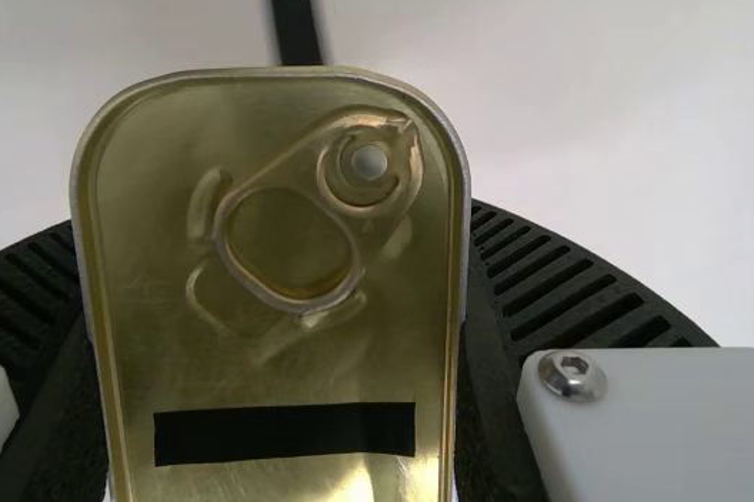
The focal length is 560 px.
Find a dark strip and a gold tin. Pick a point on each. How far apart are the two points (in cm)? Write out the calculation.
Dark strip: at (199, 437), depth: about 8.3 cm
Gold tin: at (272, 213), depth: about 7.8 cm
Offset across the image: about 3.6 cm
Depth offset = 8.3 - 7.8 = 0.5 cm
Straight-line distance = sqrt(offset across the image^2 + depth offset^2) = sqrt(3.6^2 + 0.5^2) = 3.6 cm
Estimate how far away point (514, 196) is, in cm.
22.0
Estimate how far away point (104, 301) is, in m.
0.08
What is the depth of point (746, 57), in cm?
21.6
